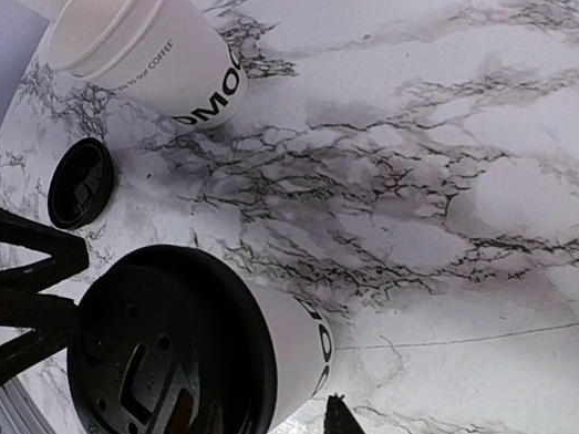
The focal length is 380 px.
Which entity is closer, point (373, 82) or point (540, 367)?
point (540, 367)

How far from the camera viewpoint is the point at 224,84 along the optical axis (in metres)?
0.245

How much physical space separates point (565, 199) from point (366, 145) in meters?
0.119

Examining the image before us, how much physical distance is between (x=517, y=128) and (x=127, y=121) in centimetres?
31.8

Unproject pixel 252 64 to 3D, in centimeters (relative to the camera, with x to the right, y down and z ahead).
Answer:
(-2.7, -11.7, 27.7)

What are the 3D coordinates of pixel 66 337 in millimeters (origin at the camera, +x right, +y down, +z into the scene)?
(-75, 40, 109)

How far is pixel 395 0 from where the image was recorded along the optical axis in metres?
0.237

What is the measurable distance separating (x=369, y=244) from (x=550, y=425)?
5.65 inches

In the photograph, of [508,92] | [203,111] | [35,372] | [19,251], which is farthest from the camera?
[19,251]

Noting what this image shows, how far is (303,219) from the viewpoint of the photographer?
0.754 ft

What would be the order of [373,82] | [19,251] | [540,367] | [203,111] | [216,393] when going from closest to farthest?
1. [216,393]
2. [540,367]
3. [373,82]
4. [203,111]
5. [19,251]

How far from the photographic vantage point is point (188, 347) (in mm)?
99

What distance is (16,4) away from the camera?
0.492 metres

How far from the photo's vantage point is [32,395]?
0.320 meters

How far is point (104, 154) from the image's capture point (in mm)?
307

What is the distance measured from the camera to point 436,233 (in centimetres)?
19.4

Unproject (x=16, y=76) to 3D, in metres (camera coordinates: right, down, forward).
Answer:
(-0.496, -0.262, 0.542)

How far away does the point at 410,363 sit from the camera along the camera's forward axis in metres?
0.184

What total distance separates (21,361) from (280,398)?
91 millimetres

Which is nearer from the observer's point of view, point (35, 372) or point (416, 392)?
point (416, 392)

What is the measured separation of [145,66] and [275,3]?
0.149 m

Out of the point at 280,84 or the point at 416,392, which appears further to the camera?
the point at 280,84

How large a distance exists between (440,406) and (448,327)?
0.043 m
